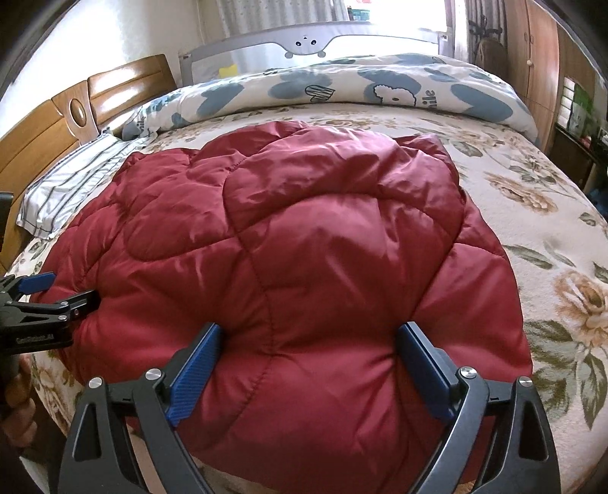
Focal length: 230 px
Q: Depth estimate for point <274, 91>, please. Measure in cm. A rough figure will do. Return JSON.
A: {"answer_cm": 68}
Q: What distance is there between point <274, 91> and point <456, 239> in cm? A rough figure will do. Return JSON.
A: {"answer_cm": 85}
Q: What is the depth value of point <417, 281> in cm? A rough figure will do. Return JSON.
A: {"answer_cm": 11}
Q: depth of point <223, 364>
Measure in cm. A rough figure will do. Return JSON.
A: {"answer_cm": 10}
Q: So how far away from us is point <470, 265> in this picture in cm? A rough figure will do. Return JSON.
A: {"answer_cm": 11}
